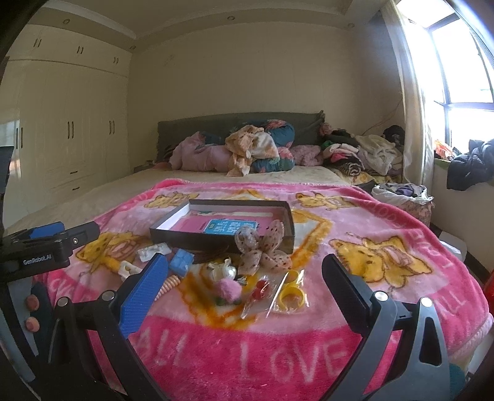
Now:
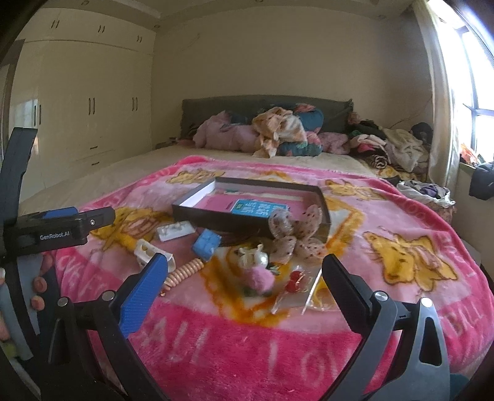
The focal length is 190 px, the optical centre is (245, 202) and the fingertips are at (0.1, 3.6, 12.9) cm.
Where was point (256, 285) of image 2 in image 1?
[224, 295]
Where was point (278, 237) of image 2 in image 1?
[244, 251]
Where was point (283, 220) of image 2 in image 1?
[248, 236]
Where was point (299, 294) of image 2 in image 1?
[265, 300]
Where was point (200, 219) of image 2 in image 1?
[175, 240]
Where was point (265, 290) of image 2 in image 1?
[234, 299]
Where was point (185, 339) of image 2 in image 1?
[167, 345]
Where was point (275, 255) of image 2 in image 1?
[243, 268]
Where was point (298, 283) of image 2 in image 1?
[263, 291]
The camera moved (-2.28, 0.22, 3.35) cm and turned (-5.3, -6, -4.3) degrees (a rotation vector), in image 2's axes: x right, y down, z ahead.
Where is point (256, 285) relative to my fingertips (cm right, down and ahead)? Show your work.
Same point in image 1: (224, 295)
Lens distortion: too large to triangulate
Depth by eye ≈ 20.2 cm
Right of the camera ≈ 1.3 cm
Down from the camera ≈ 9.5 cm
Offset = (right, down, depth) - fingertips = (1.3, 9.5, 20.2) - (0.1, 3.6, 12.9) = (1.2, 5.9, 7.3) cm
If I closed now, would that point be between the fingertips? no
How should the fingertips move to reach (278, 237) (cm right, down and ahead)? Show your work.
Same point in image 1: (244, 251)
Lens distortion: too large to triangulate
Depth by eye ≈ 27.8 cm
Right of the camera ≈ 5.0 cm
Down from the camera ≈ 5.1 cm
Offset = (right, down, depth) - fingertips = (5.0, 5.1, 27.8) - (0.1, 3.6, 12.9) = (4.9, 1.5, 14.9) cm
If I closed now, would that point be between the fingertips? no
